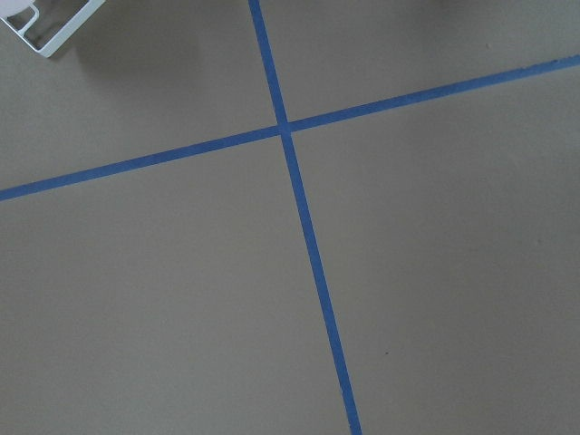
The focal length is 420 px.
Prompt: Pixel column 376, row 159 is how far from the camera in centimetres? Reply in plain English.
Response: From the viewpoint of this photo, pixel column 376, row 159 is 39.2 cm away.

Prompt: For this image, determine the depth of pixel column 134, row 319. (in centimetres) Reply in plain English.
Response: Pixel column 134, row 319 has a depth from the camera of 39.2 cm.

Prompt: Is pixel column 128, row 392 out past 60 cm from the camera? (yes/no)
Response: no

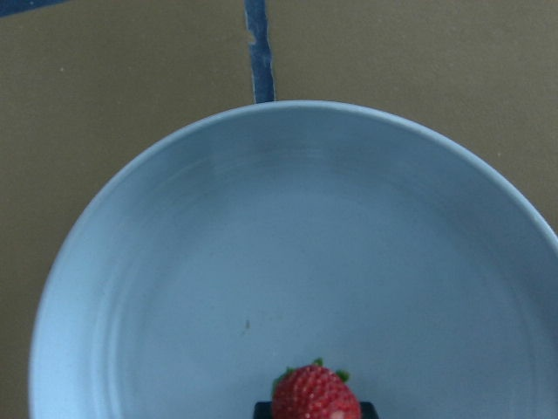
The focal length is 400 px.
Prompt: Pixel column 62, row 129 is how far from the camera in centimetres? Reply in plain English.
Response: From the viewpoint of this photo, pixel column 62, row 129 is 19.2 cm away.

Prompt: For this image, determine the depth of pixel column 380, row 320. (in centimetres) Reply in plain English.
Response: Pixel column 380, row 320 has a depth from the camera of 15.3 cm.

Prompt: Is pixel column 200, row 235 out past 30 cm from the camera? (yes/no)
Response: no

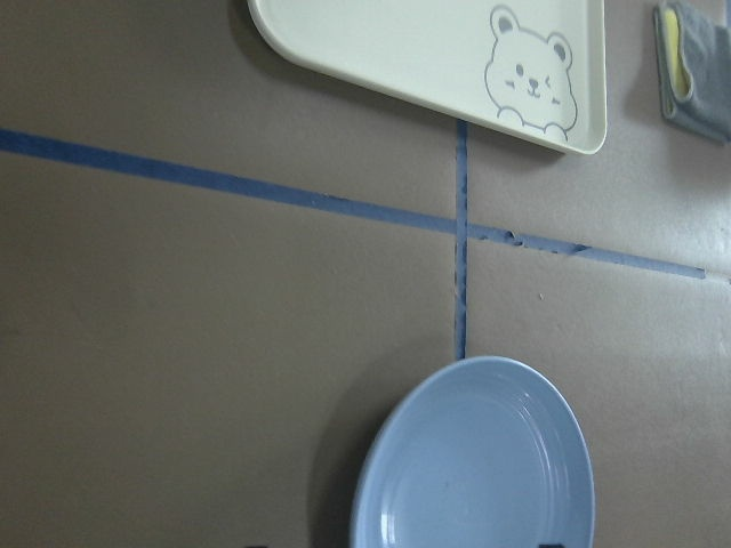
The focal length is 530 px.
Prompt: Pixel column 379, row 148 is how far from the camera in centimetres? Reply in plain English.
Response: From the viewpoint of this photo, pixel column 379, row 148 is 33.8 cm away.

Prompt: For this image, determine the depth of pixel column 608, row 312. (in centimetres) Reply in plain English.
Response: Pixel column 608, row 312 has a depth from the camera of 44.6 cm.

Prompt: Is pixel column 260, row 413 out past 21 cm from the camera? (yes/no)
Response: yes

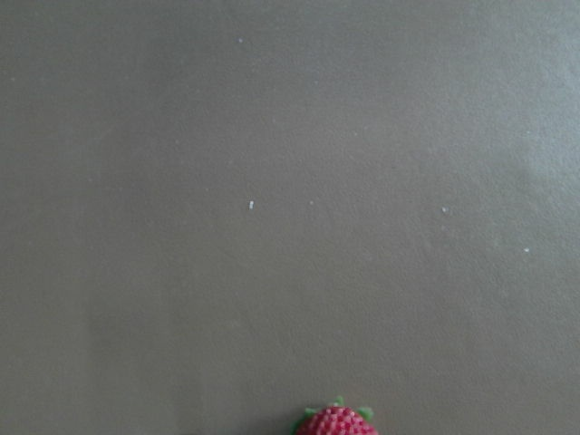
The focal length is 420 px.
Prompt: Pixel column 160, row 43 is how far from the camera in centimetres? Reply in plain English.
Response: From the viewpoint of this photo, pixel column 160, row 43 is 16.3 cm away.

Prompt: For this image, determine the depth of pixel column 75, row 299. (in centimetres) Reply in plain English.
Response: Pixel column 75, row 299 has a depth from the camera of 15.6 cm.

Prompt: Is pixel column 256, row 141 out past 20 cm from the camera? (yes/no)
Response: no

